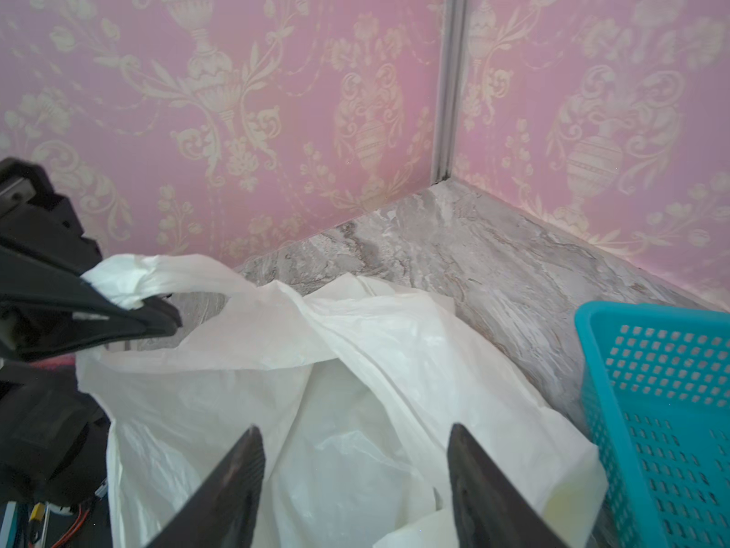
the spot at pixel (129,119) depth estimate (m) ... 0.427
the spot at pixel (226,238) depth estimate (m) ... 0.597
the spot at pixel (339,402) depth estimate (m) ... 0.367
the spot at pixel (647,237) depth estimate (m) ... 0.501
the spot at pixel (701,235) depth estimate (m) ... 0.446
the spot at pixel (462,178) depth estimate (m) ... 0.783
